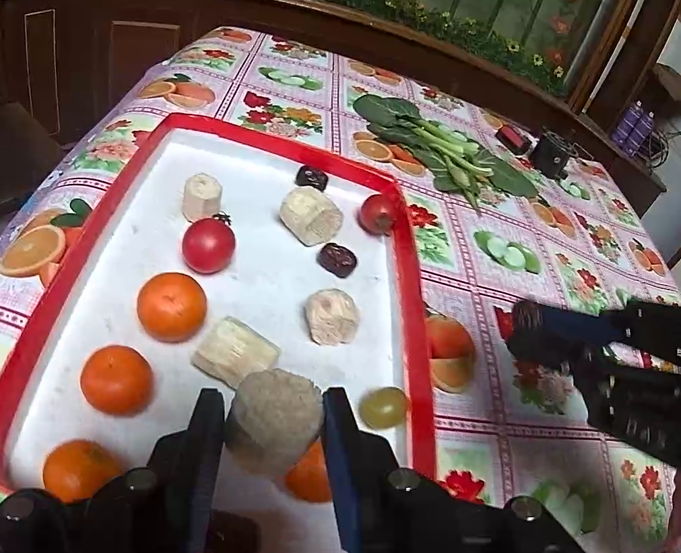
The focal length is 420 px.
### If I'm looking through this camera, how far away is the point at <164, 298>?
18.5 cm.

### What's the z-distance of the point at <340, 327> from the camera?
23.3 cm.

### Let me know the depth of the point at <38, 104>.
104.8 cm.

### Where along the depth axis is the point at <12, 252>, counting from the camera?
19.6 cm.

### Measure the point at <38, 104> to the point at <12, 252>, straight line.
131.3 cm.

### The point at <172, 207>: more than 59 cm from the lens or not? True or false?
False.

